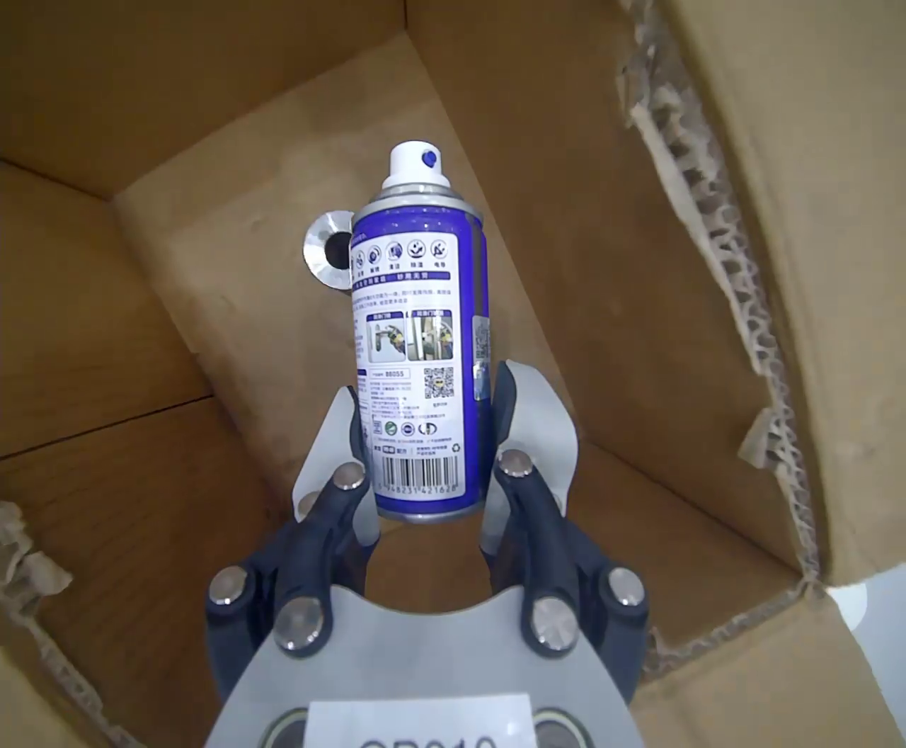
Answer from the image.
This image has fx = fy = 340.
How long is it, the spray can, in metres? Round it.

About 0.12 meters.

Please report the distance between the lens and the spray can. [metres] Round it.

0.09 meters from the camera.

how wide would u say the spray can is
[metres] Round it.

Roughly 0.04 meters.

